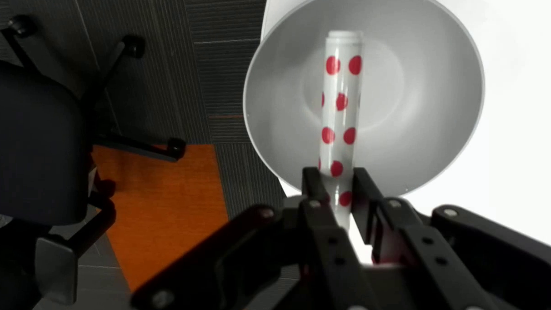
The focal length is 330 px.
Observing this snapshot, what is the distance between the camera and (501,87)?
29.2cm

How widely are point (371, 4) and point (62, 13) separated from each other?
3.733ft

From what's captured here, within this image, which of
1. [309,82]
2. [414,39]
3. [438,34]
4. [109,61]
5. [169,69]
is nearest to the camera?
[438,34]

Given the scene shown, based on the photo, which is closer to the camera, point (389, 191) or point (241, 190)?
point (389, 191)

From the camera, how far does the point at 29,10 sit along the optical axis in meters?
1.047

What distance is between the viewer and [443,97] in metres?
0.273

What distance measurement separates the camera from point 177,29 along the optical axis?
101.3cm

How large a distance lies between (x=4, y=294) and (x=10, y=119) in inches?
14.82

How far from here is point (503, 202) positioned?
13.74 inches

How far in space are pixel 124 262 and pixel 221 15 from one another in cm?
121.2

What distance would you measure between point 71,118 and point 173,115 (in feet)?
1.544

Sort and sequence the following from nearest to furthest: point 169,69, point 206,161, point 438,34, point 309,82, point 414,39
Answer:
point 438,34 → point 414,39 → point 309,82 → point 169,69 → point 206,161

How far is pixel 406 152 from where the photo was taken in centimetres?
29.4

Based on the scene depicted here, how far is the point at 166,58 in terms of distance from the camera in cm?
106.2

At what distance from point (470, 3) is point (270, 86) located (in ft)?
0.559

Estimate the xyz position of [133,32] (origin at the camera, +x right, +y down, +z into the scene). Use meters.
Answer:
(-0.443, -0.382, 1.037)

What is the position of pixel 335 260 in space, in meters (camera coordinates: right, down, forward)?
(0.016, 0.028, 0.089)

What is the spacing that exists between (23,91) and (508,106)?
815mm

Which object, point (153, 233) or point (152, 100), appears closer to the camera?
point (152, 100)

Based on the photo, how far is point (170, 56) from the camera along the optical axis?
105.7 cm

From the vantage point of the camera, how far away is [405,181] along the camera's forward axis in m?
0.280

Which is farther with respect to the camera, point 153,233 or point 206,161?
point 153,233

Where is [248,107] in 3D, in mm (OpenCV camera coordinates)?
(-22, -39, 273)
